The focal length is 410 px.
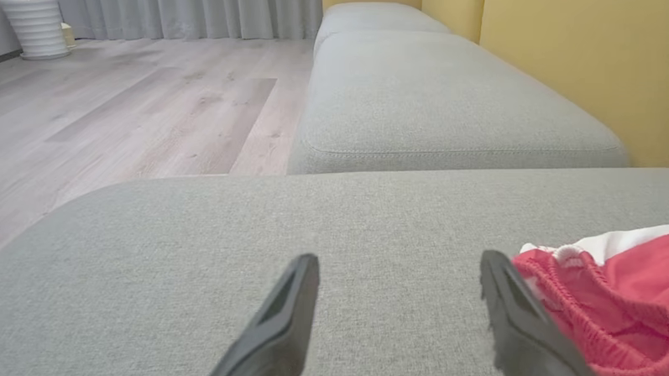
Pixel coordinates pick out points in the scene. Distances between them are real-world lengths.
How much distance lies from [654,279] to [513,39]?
1.175 metres

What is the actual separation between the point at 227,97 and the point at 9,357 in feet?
6.415

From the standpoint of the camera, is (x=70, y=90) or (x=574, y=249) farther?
(x=70, y=90)

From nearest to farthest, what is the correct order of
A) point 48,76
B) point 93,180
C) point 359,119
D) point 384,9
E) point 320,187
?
point 320,187 < point 359,119 < point 93,180 < point 384,9 < point 48,76

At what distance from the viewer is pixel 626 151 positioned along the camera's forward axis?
0.631 metres

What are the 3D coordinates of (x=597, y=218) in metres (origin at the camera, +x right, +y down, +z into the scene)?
(0.230, 0.025, 0.328)

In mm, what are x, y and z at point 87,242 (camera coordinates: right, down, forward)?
(-203, 46, 366)

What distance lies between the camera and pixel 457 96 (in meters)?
0.725

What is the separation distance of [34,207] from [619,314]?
4.539 feet

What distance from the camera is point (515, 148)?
1.978 ft

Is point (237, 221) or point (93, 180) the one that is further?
point (93, 180)

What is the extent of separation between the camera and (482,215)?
347 mm

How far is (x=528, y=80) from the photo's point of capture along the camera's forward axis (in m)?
0.872

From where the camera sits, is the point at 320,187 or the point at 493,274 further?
the point at 320,187

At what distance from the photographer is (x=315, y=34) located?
3675mm

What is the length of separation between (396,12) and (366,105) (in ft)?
5.403

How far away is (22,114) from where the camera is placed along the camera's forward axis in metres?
1.947

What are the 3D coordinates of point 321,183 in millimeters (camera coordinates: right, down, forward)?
(-13, -4, 444)

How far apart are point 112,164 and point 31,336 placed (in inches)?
50.52

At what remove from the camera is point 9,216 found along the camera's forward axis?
45.85 inches

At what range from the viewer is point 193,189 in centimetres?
45.0

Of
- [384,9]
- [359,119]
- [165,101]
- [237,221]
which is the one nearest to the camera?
[237,221]

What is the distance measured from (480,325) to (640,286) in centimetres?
9.4
